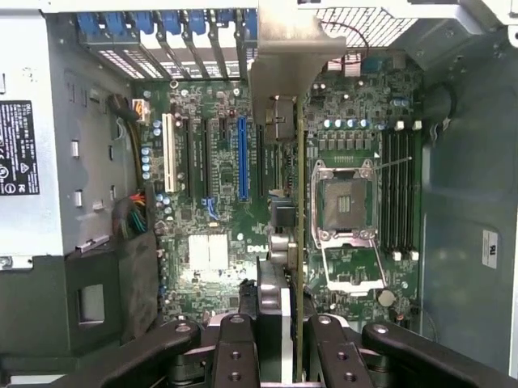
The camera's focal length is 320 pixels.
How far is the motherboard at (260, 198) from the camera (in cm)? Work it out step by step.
Real size ≈ 30.5 cm
Endpoints: (156, 208), (419, 184)
Size in the image = √((419 - 156)² + (208 - 184)²) = 264 px
Depth = focal length × real size / size in the image = 320 × 30.5 / 264 = 37.0 cm
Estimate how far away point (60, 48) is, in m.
0.226
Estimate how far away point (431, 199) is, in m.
0.349
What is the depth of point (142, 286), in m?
0.305
